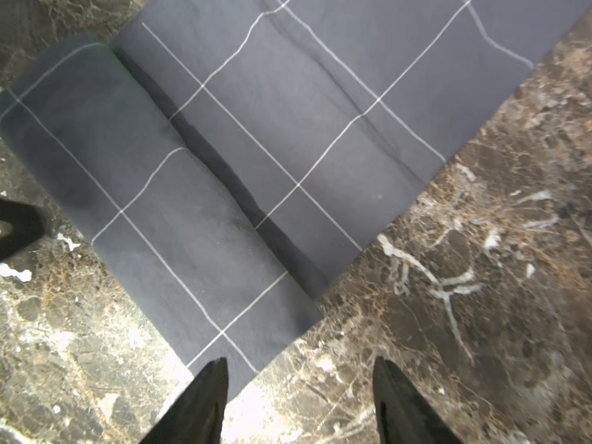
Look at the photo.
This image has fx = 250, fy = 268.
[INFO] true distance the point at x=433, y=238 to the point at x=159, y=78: 22.7 centimeters
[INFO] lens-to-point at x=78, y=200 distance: 15.9 centimeters
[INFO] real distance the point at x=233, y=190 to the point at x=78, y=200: 9.6 centimeters
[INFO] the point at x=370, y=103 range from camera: 17.8 centimeters
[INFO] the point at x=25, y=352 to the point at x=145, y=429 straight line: 10.3 centimeters
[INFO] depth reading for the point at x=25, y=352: 17.8 centimeters
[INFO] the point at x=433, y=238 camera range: 16.9 centimeters
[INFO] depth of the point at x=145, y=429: 16.7 centimeters
